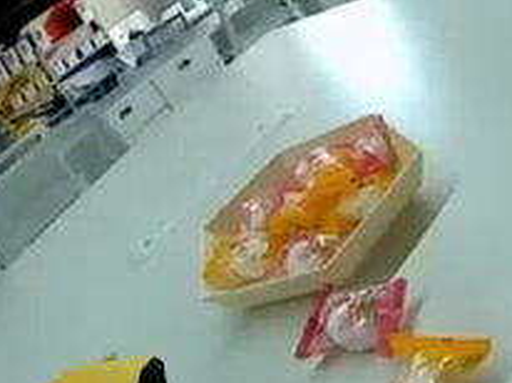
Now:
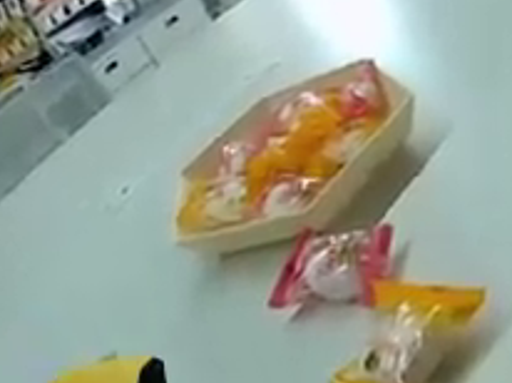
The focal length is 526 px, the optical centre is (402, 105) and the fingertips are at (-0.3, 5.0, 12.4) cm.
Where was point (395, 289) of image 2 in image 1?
[409, 340]
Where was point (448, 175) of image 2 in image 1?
[457, 226]
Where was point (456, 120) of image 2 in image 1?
[463, 173]
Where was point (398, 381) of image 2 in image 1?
out of view
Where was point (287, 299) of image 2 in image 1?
[311, 351]
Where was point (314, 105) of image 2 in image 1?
[327, 162]
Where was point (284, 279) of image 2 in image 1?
[308, 332]
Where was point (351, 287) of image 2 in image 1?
[370, 338]
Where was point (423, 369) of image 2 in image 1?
out of view
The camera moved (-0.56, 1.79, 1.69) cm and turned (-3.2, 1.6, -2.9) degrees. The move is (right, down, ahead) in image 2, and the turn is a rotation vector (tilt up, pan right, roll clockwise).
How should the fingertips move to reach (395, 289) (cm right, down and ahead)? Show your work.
In image 1: (409, 340)
Lens distortion: too large to triangulate
Depth ≈ 22.4 cm
Right of the camera ≈ -0.3 cm
Down from the camera ≈ 8.2 cm
From the fingertips = (right, down, depth) - fingertips = (-0.3, 8.2, 22.4) - (-0.3, 5.0, 12.4) = (0.0, 3.2, 10.0) cm
Is that point where the fingertips would close? no
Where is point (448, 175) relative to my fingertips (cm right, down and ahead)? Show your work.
In image 1: (457, 226)
Lens distortion: too large to triangulate
Depth ≈ 32.1 cm
Right of the camera = (x - centre x) · depth / focal length = (448 - 402) · 32.1 / 526 = 2.8 cm
Down from the camera = (y - centre y) · depth / focal length = (175 - 105) · 32.1 / 526 = 4.3 cm
From the fingertips = (right, down, depth) - fingertips = (2.8, 4.3, 32.1) - (-0.3, 5.0, 12.4) = (3.1, -0.7, 19.7) cm
Is that point where the fingertips would close? no
